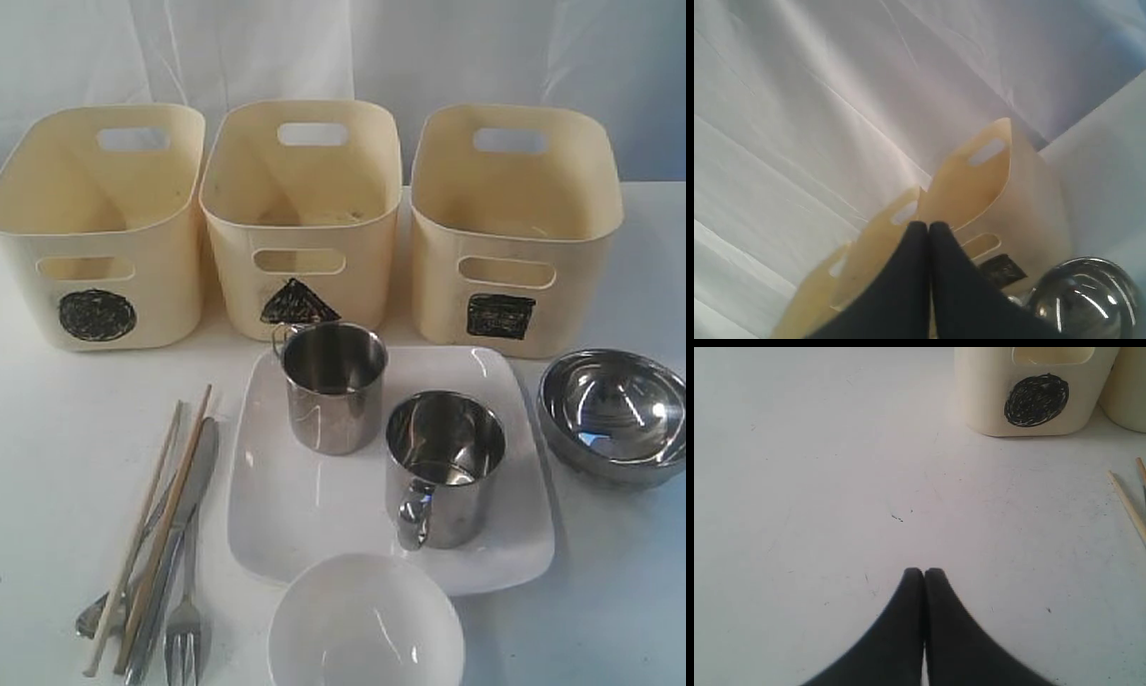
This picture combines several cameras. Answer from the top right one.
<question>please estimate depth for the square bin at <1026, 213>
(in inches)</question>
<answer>15.2 inches</answer>
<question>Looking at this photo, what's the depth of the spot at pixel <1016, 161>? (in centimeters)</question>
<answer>43.1 centimeters</answer>
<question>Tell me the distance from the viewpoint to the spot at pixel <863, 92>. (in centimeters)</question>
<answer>74.7 centimeters</answer>
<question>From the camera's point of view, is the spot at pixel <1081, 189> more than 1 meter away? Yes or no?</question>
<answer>No</answer>
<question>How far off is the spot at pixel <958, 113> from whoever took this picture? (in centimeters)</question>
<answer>75.5 centimeters</answer>
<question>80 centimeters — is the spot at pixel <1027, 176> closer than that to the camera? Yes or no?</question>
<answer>Yes</answer>
